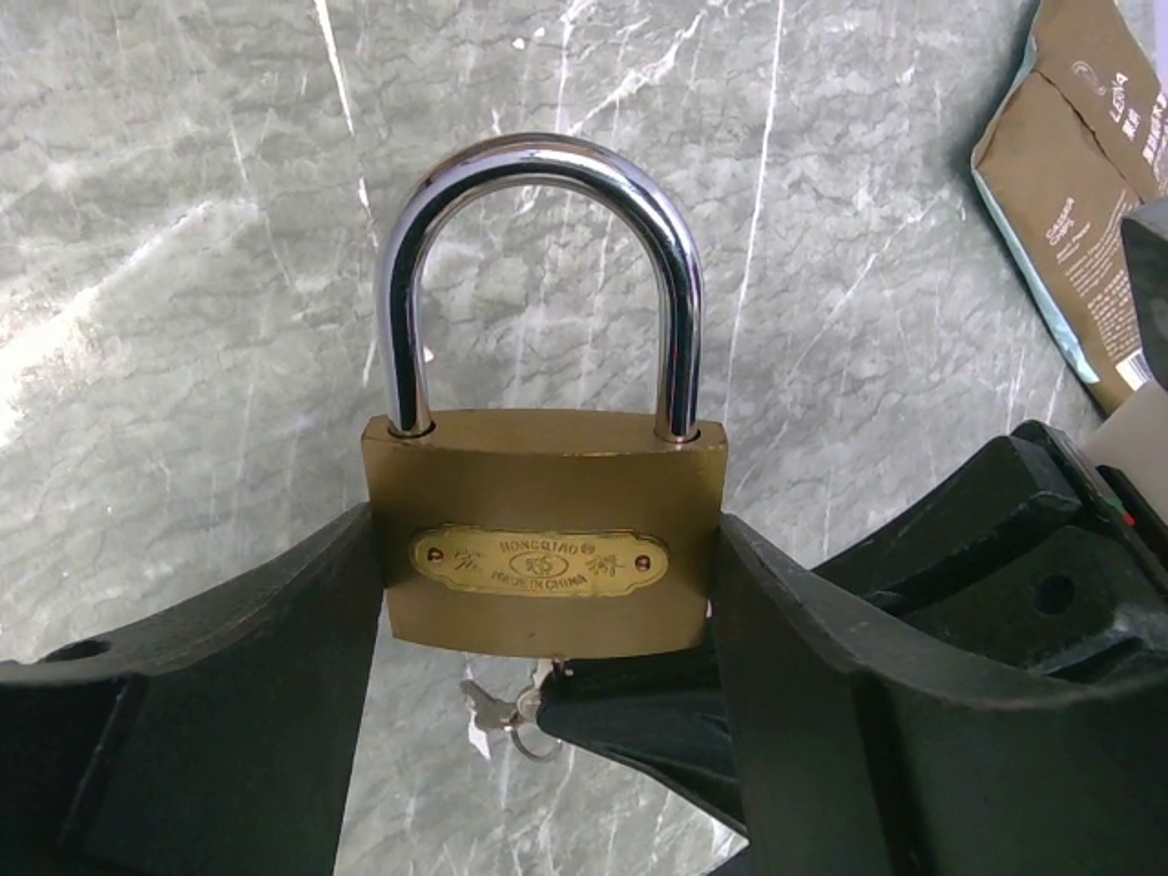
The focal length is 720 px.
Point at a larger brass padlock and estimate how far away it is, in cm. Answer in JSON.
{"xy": [544, 533], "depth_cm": 13.4}
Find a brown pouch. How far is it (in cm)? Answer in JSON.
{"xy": [1068, 156], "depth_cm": 40.5}
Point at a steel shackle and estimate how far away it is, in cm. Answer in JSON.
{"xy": [517, 159], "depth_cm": 11.7}
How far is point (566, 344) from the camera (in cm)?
27.7
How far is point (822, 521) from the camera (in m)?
0.354
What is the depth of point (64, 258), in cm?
19.5
